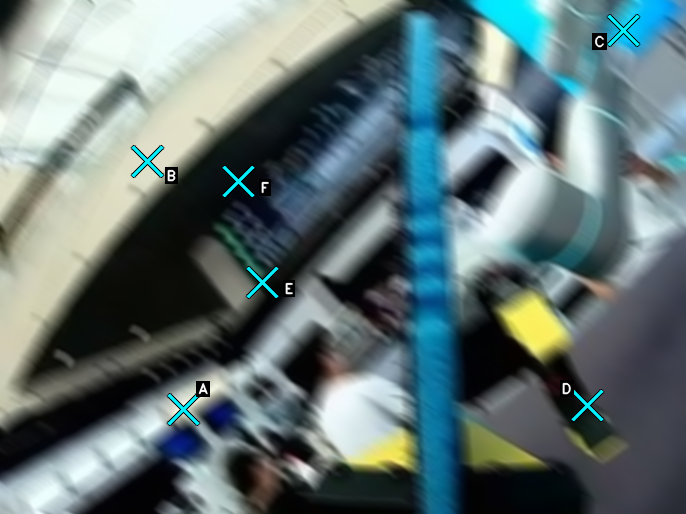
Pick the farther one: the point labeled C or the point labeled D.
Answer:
The point labeled C
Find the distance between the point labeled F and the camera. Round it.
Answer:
Approx. 6.8 meters
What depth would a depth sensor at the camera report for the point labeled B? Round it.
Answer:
Approx. 5.5 meters
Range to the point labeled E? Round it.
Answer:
Approx. 7.6 meters
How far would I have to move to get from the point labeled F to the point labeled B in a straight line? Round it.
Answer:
Approx. 1.7 meters
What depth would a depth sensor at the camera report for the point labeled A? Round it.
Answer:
Approx. 6.9 meters
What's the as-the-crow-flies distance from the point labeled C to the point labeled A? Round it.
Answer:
Approx. 7.8 meters
